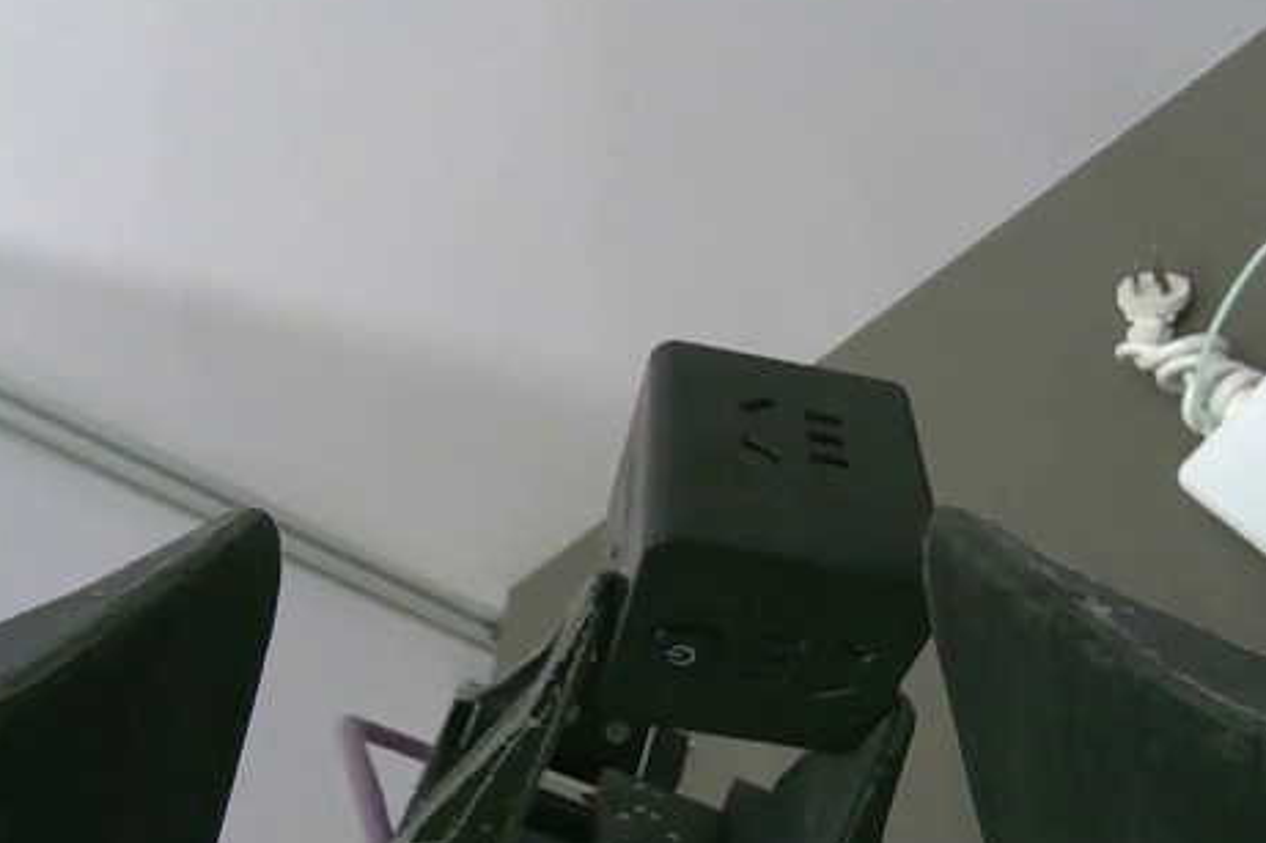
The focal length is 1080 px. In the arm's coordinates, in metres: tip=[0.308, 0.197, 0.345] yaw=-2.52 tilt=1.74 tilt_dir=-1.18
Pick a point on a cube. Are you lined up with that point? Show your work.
Cube: at (767, 542)
Spot straight below the gripper: below the picture
Gap right in the picture ≈ -0.008 m
Gap up in the picture ≈ 0.032 m
Picture right, in the arm's axes = (cos(yaw), sin(yaw)) = (cos(-2.52), sin(-2.52)) = (-0.813, -0.582)
Picture up, in the arm's axes = (-sin(yaw), cos(yaw)) = (0.582, -0.813)
Move = gap right × picture right + gap up × picture up = -0.008 × (-0.813, -0.582) + 0.032 × (0.582, -0.813) = (0.025, -0.021) m
Target = tip + move = (0.308, 0.197) + (0.025, -0.021) = (0.333, 0.176) m
Length of the move = √(0.025² + (-0.021)²) = 0.033 m
Lined up (within 0.02 m)? 0.033 ≥ 0.02, so no
